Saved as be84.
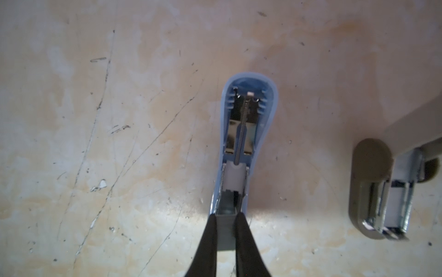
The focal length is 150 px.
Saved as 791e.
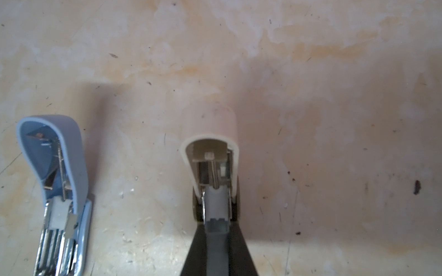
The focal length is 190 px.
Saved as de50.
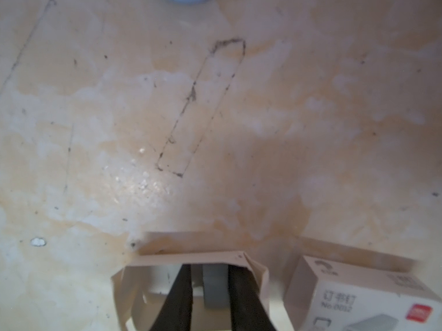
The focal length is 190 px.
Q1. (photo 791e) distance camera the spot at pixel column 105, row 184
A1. 13.2 centimeters.

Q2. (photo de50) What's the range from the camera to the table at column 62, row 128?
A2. 7.8 centimeters.

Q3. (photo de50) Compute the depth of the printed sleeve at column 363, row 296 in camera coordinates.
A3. 8.4 centimeters.

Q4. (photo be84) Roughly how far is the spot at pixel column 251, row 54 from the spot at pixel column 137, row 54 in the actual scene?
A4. 8.4 centimeters.

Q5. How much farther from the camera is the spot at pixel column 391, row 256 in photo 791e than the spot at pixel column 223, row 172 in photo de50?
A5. 4.5 centimeters.

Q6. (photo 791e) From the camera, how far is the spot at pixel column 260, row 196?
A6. 13.1 centimeters.

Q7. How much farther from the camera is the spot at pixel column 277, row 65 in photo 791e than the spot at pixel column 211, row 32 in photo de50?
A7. 6.3 centimeters.

